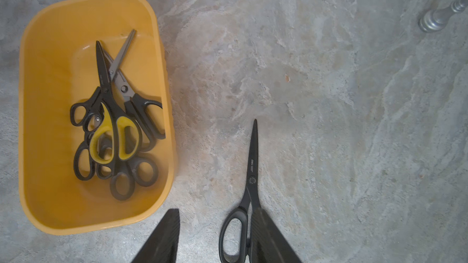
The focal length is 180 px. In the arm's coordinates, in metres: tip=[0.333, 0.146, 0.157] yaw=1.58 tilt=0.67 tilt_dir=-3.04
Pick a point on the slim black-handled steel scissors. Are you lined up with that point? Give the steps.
Slim black-handled steel scissors: pixel (239, 213)
Spot straight below the gripper: (223, 179)
Gap right in the picture ≈ 0.020 m
Gap up in the picture ≈ -0.037 m
Picture right, in the arm's axes = (cos(yaw), sin(yaw)) = (cos(1.58), sin(1.58)) = (-0.009, 1.000)
Picture up, in the arm's axes = (-sin(yaw), cos(yaw)) = (-1.000, -0.009)
Move = gap right × picture right + gap up × picture up = 0.020 × (-0.009, 1.000) + (-0.037) × (-1.000, -0.009) = (0.037, 0.020) m
Goal = tip + move = (0.333, 0.146) + (0.037, 0.020) = (0.370, 0.166) m
Length of the move = √(0.037² + 0.020²) = 0.042 m
Lined up (within 0.02 m)? 0.042 ≥ 0.02, so no
